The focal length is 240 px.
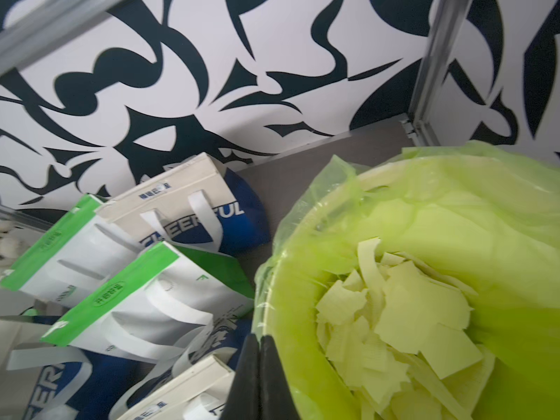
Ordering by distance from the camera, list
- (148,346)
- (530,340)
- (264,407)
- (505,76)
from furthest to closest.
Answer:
(505,76) > (148,346) > (530,340) > (264,407)

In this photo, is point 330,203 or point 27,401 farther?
point 27,401

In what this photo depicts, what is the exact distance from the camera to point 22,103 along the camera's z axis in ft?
1.404

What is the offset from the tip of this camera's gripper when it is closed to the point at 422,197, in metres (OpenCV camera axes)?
(0.135, -0.062, 0.129)

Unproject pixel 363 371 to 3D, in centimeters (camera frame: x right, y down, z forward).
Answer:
(11.0, 20.1, 31.9)

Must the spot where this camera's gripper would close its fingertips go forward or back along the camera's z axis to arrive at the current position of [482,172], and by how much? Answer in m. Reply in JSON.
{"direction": "forward", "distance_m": 0.088}

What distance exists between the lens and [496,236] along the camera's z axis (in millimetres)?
240

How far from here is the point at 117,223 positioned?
1.168 feet

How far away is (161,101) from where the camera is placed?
0.472 metres

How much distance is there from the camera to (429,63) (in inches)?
18.30

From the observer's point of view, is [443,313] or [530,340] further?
[443,313]

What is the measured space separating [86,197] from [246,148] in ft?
1.163

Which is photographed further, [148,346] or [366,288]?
[366,288]

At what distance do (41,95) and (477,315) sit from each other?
2.622 feet

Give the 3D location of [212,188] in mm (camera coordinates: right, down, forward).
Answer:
(-102, -30, 346)

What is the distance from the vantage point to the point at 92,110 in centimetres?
46.5

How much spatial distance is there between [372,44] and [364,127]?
0.590 ft

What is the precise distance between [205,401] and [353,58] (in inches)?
21.57

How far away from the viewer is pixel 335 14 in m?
0.388

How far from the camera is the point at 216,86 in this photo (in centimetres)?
46.3

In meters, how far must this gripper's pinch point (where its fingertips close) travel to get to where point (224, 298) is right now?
0.308

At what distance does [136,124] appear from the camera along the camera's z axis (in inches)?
20.00

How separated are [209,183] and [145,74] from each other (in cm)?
25.6

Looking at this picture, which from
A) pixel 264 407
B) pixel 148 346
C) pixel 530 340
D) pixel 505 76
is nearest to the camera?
pixel 264 407

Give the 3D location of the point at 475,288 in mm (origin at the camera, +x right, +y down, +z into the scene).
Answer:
(256, 97, 323)

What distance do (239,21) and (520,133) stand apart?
432 mm

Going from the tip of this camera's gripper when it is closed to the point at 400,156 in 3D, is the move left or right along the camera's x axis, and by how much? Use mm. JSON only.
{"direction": "right", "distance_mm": 107}
